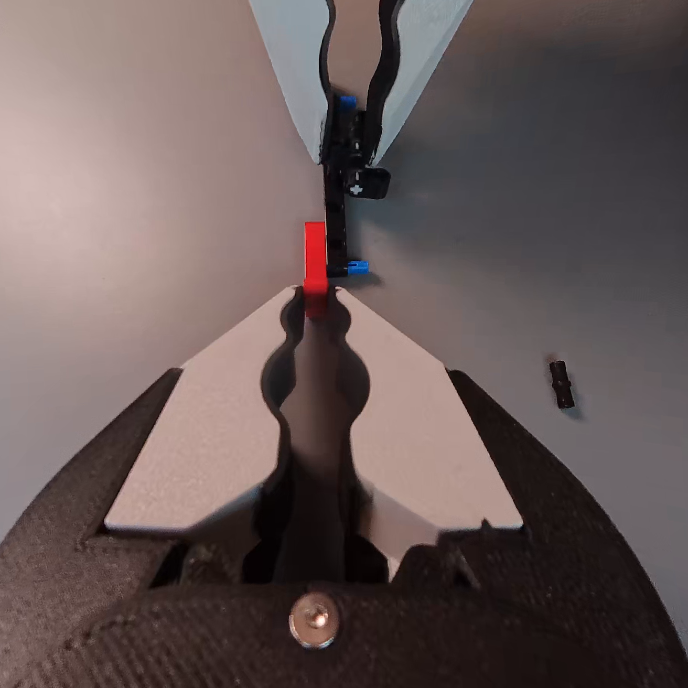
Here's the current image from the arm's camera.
Q1. Calculate the distance from the blue pin at column 358, row 265 to the black beam at column 336, row 228. I need it in mm. Roughly is fine.
A1. Around 17 mm.

Q2. Please report the distance between the lens and the black connector at column 369, row 182. I need it in mm. Roughly is fine.
A2. Around 154 mm.

Q3. What's the depth of the blue pin at column 358, row 265 in this frame, in mm? Roughly is fine.
A3. Around 159 mm.

Q4. Depth of point column 629, row 76 from the viewer, in mm? Roughly is fine.
A4. Around 201 mm.

Q5. What is the depth value of the black beam at column 336, row 228, in mm? Roughly is fine.
A5. Around 161 mm.

Q6. what is distance of point column 240, row 309 to the camera
I need it in mm. Roughly is fine.
A6. Around 158 mm.

